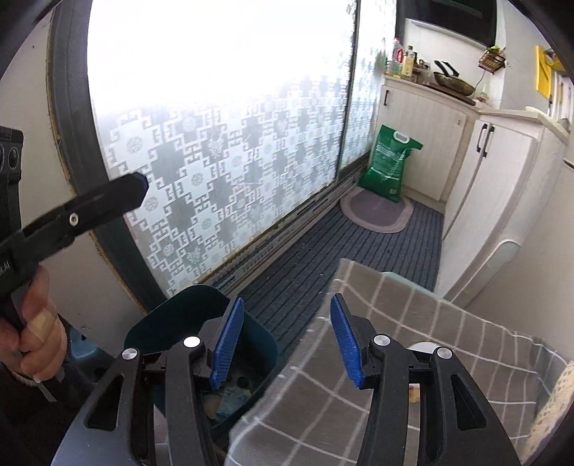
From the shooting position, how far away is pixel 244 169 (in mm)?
509

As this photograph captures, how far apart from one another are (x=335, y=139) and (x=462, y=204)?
0.623 meters

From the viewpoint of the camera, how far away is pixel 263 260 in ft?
2.451

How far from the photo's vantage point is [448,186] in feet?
3.402

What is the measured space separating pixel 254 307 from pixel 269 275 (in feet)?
0.449

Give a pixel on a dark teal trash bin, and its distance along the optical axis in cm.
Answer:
(186, 319), 39.7 cm

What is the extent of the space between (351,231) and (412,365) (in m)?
0.942

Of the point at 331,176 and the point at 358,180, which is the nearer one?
the point at 331,176

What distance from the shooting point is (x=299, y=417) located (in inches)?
4.01

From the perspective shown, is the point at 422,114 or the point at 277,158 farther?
the point at 422,114

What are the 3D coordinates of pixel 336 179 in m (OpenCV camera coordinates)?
(0.242, -0.304, 1.024)

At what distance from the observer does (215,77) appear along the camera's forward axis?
1.019 ft

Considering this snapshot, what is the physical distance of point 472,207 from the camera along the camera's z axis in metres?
0.566

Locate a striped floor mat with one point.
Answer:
(338,254)

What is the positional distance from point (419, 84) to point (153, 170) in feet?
4.449

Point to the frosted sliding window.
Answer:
[215,142]

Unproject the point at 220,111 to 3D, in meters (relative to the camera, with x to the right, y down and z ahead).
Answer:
(-0.130, -0.259, 0.368)

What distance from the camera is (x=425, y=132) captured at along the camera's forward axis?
957 millimetres

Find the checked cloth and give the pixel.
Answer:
[394, 323]

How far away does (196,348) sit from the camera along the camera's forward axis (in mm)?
70

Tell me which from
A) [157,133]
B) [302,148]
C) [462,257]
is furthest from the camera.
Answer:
[302,148]
